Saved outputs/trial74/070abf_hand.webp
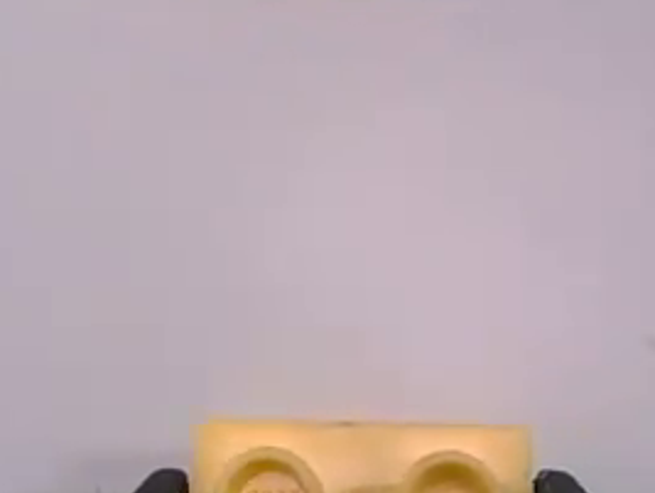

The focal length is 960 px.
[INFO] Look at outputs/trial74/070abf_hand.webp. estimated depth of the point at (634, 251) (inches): 4.6
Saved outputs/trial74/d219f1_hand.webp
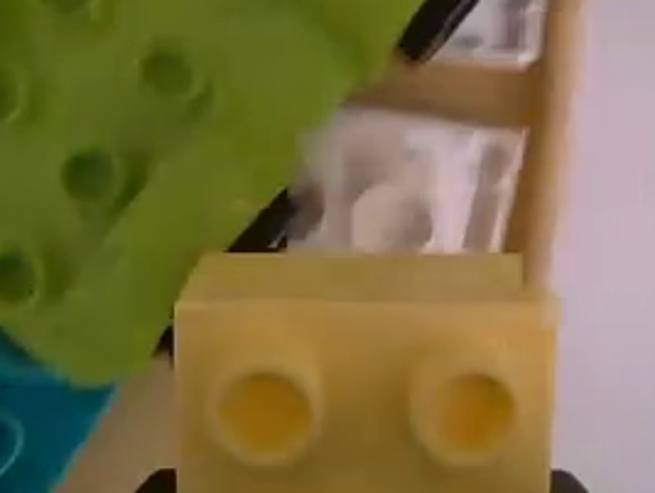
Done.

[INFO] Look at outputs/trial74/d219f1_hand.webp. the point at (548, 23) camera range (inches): 5.4
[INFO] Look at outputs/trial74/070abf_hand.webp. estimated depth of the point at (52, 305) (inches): 4.8
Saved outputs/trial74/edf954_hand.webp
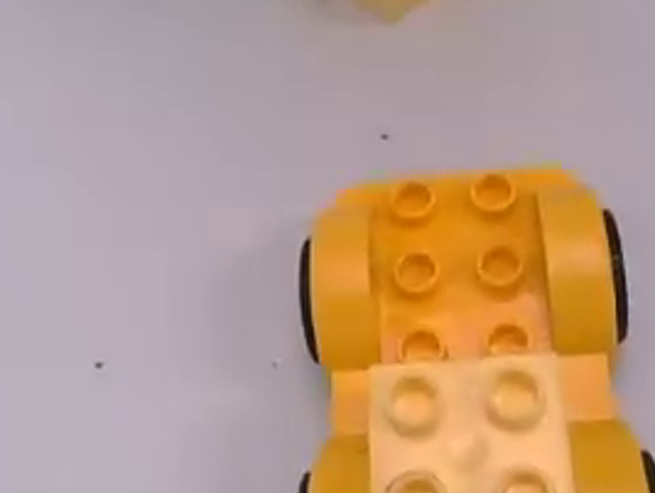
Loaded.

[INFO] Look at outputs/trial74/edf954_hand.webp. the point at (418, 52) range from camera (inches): 9.6
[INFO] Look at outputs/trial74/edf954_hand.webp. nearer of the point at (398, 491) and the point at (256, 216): point at (398, 491)
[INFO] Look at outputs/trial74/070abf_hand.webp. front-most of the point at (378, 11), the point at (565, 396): point at (565, 396)
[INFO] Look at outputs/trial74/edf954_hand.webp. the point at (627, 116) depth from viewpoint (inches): 8.8
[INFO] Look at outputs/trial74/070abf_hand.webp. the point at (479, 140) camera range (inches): 4.8
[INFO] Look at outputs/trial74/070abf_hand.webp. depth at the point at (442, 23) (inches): 5.1
